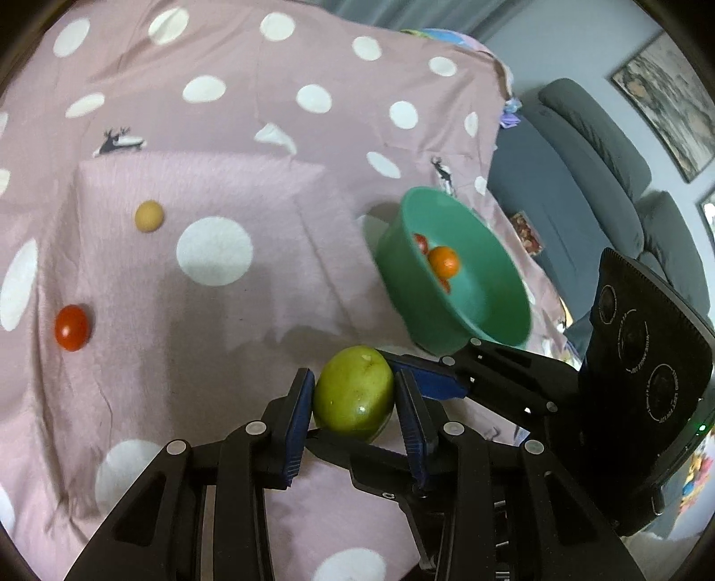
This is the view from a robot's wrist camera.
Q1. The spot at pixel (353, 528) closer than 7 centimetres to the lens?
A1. no

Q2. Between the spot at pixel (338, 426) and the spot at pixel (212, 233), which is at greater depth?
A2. spot at pixel (212, 233)

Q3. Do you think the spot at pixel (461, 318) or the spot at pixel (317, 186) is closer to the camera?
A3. spot at pixel (461, 318)

